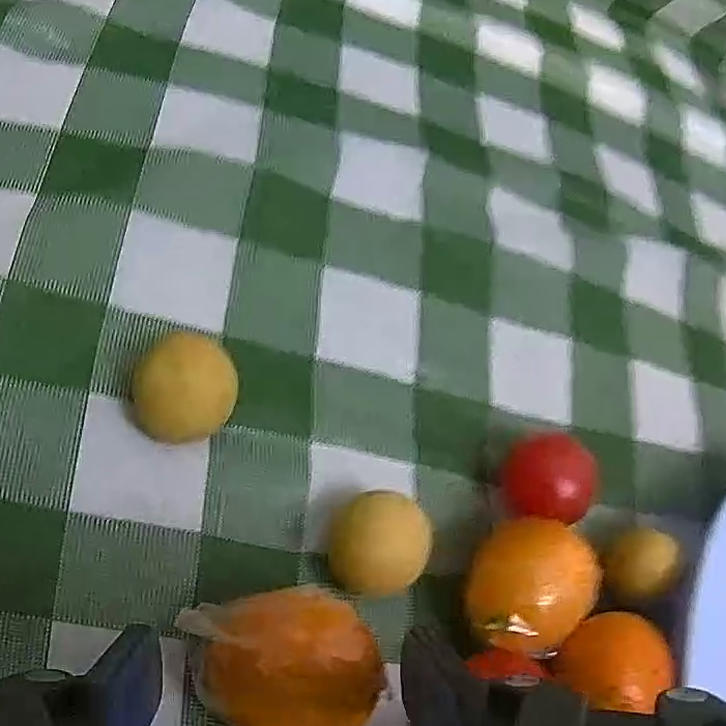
check: width of the small yellow fruit located at (182, 380) < 0.04 m?
=> Yes.
How far is the small yellow fruit located at (182, 380) from me, looking through this camera (metres)?
=> Approx. 0.186 m.
please estimate depth for the bigger orange fruit located at (533, 577)
(in metres)
=> Approx. 0.193 m.
